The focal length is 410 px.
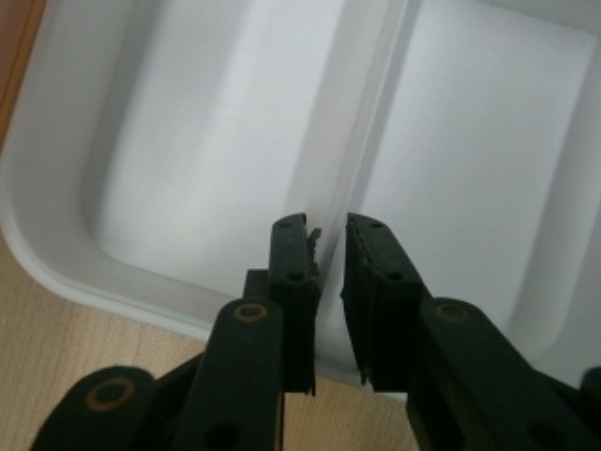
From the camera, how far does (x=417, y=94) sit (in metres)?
0.122

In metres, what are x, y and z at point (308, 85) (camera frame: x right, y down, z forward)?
(0.002, -0.042, 0.122)

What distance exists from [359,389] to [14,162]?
0.360 feet

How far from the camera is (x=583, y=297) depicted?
10.4 centimetres

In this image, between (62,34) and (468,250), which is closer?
(62,34)

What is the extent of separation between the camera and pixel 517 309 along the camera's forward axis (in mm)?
107

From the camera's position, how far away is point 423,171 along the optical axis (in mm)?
123

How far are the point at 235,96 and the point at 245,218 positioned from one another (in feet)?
0.120

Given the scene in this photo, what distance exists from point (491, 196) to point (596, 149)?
0.035 m

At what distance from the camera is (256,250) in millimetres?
114

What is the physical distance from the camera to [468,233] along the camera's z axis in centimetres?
12.4

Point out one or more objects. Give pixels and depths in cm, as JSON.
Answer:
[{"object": "white tray", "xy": [487, 141], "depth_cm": 12.3}]

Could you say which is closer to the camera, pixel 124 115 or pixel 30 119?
pixel 30 119

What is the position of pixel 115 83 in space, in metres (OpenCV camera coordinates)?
(-0.056, -0.043, 0.120)

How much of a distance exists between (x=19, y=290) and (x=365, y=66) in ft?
0.407

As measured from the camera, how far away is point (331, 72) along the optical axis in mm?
122

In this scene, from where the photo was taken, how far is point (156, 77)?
0.120 meters
